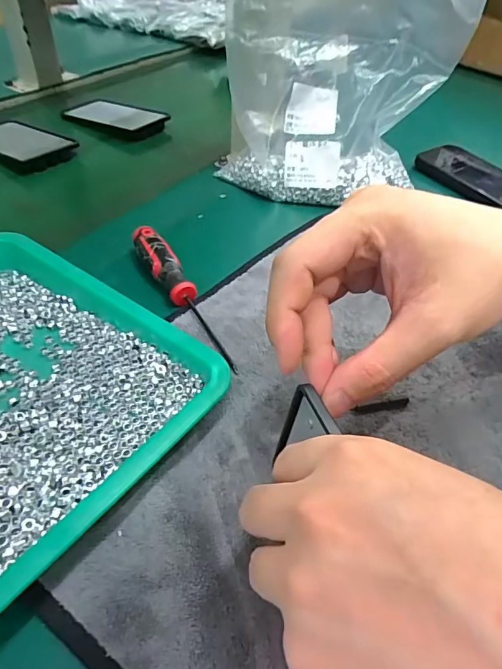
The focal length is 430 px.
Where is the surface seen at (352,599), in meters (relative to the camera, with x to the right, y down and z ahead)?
(0.026, 0.069, 0.108)

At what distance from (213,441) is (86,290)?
13.5 centimetres

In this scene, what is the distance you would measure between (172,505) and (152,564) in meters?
0.03

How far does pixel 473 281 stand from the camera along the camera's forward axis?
17.5cm

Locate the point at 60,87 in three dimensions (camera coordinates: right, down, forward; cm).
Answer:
(-25.9, -33.2, 61.6)

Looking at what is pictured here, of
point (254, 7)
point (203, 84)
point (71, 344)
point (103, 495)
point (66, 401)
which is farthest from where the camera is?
point (203, 84)

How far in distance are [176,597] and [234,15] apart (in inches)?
17.36

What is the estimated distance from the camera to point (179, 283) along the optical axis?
308 millimetres

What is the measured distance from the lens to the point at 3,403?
0.24 meters

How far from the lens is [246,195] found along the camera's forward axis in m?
0.44

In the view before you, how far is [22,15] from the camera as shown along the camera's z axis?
1.771ft

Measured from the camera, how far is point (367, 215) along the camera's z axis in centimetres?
17.3

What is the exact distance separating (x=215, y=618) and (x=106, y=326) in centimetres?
18.1

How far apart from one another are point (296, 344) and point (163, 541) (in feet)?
0.36

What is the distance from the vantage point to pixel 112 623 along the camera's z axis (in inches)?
6.78

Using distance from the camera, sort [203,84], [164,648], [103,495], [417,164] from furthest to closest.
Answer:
[203,84], [417,164], [103,495], [164,648]

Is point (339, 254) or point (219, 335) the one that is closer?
point (339, 254)

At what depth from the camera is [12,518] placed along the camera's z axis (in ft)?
0.62

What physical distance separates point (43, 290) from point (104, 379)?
9.7cm

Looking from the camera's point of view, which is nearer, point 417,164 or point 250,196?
point 250,196

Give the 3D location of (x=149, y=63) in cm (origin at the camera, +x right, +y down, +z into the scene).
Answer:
(-16.3, -43.3, 73.3)

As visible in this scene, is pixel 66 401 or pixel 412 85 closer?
pixel 66 401

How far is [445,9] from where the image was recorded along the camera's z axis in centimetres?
38.6
